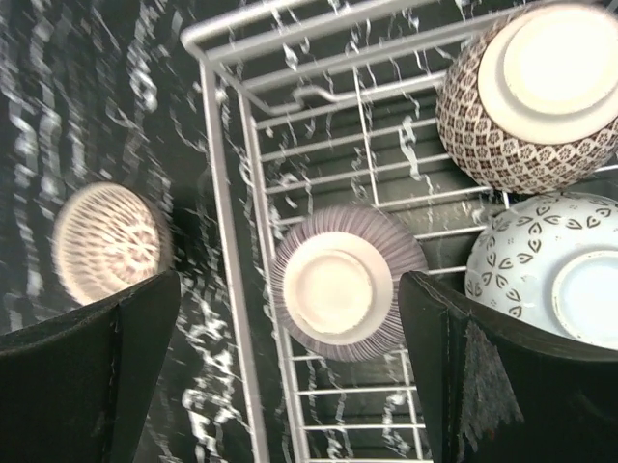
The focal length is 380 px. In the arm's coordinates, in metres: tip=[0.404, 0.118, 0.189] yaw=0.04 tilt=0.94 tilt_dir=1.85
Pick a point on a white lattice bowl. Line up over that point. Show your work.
White lattice bowl: at (112, 236)
Spot straight below the gripper: (332, 266)
Gap right in the picture ≈ -0.237 m
Gap up in the picture ≈ 0.020 m
Picture right, in the arm's axes = (cos(yaw), sin(yaw)) = (cos(0.04), sin(0.04)) = (0.999, 0.040)
Picture up, in the arm's axes = (-sin(yaw), cos(yaw)) = (-0.040, 0.999)
Move = gap right · picture right + gap up · picture up = -0.237 · (0.999, 0.040) + 0.020 · (-0.040, 0.999) = (-0.238, 0.011) m
New position = tip + move = (0.404, 0.118) + (-0.238, 0.011) = (0.166, 0.129) m
Distance to move = √((-0.238)² + 0.011²) = 0.238 m
Lined up to begin with (within 0.02 m)? 0.238 ≥ 0.02, so no
